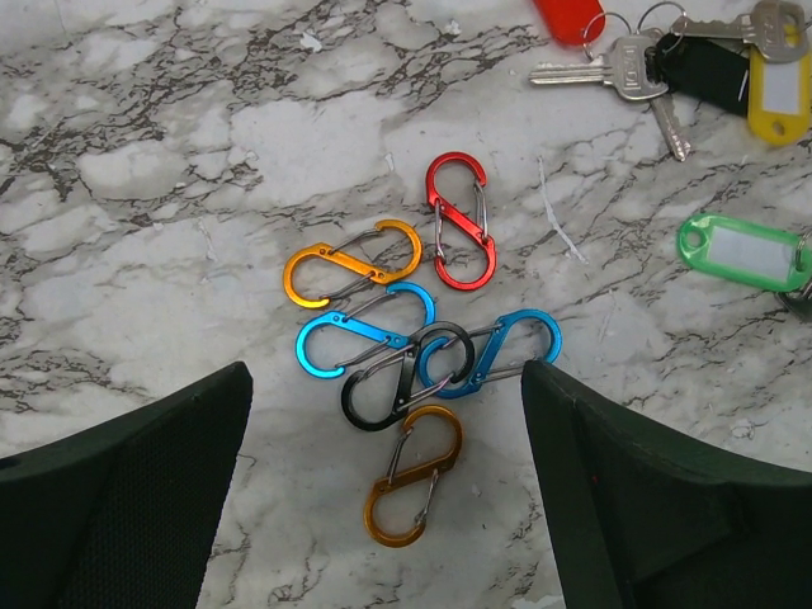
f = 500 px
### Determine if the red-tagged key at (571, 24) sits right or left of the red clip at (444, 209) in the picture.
right

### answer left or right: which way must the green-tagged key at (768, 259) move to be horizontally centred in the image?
left

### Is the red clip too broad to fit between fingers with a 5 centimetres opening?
no

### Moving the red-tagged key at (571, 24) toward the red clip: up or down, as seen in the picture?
down

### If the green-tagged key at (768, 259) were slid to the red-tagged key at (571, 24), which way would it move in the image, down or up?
up

